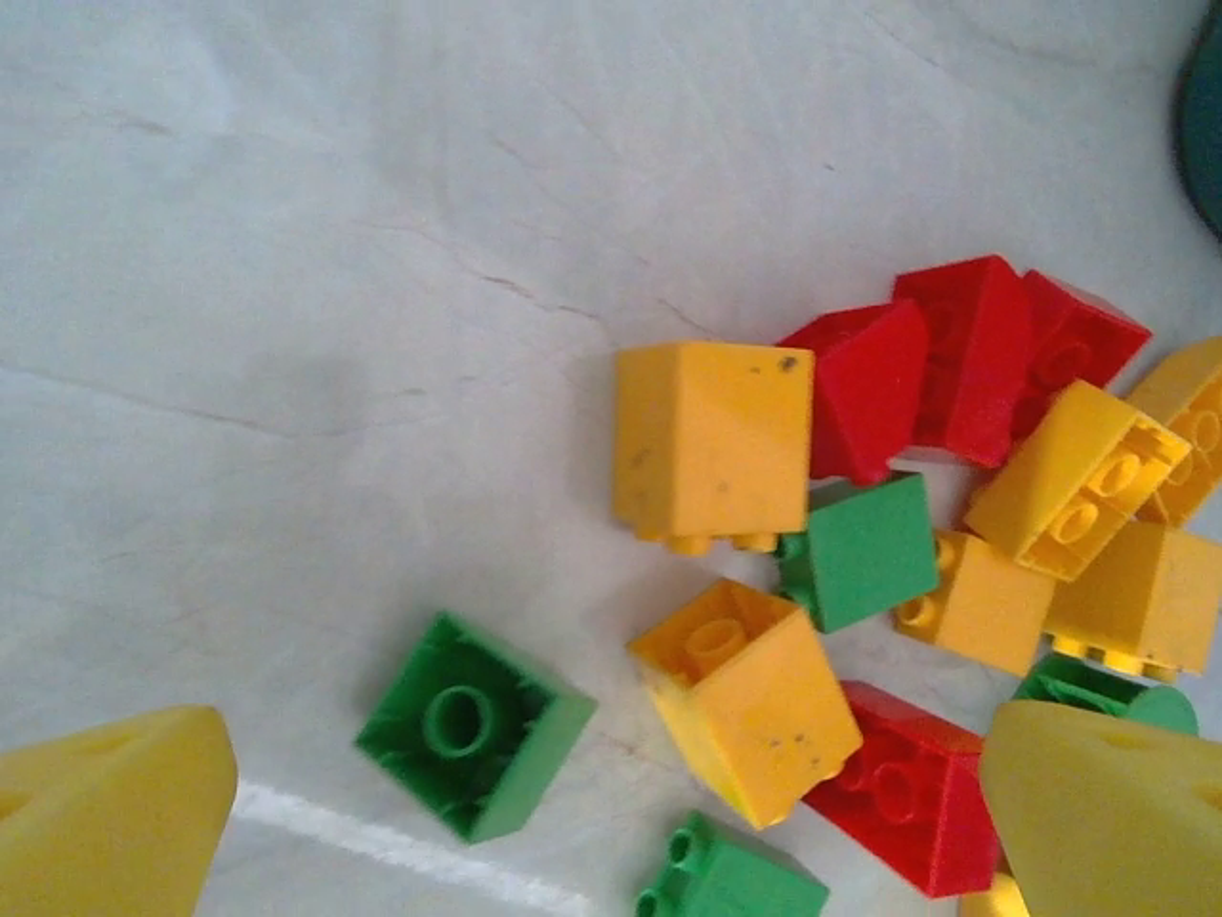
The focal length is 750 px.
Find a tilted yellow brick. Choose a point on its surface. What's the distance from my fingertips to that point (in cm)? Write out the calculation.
Where the fingertips would meet: at (606, 744), depth ≈ 9.3 cm
Tilted yellow brick: at (749, 705), depth ≈ 15.6 cm
Forward = object depth - fingertip depth = 15.6 - 9.3 = 6.3 cm
Right of the fingertips ≈ 3.0 cm
Down from the fingertips ≈ 1.6 cm
Total distance = √(forward² + right² + down²) = √(6.3² + 3.0² + 1.6²) = 7.2 cm
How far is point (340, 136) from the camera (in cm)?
14.8
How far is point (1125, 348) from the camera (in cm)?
19.3
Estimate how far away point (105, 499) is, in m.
0.137
